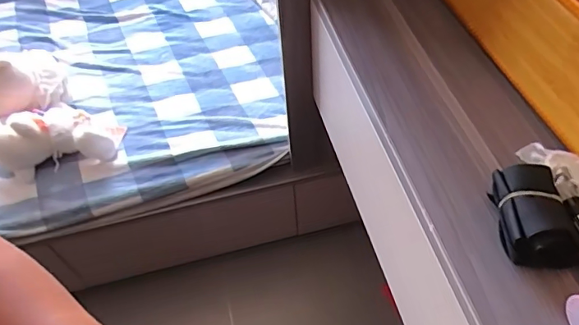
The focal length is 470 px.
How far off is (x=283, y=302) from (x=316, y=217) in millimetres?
234

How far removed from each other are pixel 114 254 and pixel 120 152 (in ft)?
0.784

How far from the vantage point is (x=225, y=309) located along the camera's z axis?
48.17 inches

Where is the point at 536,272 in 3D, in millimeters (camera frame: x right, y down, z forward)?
(221, 99, 413)

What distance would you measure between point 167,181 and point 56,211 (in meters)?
0.221

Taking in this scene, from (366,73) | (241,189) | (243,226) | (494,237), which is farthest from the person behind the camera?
(243,226)

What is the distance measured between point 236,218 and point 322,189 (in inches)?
8.31

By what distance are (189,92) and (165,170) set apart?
8.95 inches

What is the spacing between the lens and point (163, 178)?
1013 millimetres

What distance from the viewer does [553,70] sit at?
46.8cm

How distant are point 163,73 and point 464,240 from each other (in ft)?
3.042

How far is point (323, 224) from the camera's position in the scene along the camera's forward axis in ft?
4.045

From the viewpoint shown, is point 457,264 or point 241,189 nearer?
point 457,264

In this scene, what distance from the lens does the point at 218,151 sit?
3.375 ft

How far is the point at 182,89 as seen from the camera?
45.54 inches

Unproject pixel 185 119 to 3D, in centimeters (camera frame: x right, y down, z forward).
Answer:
(-23.7, -9.8, 108.8)

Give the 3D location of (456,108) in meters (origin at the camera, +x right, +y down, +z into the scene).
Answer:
(0.188, -0.061, 0.522)

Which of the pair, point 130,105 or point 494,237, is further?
point 130,105

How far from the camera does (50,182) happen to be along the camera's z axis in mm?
998

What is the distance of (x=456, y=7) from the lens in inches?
24.37

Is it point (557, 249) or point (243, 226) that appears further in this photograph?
point (243, 226)

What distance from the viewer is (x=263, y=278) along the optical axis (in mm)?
1238

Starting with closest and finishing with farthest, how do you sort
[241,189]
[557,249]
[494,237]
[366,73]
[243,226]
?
[557,249] → [494,237] → [366,73] → [241,189] → [243,226]
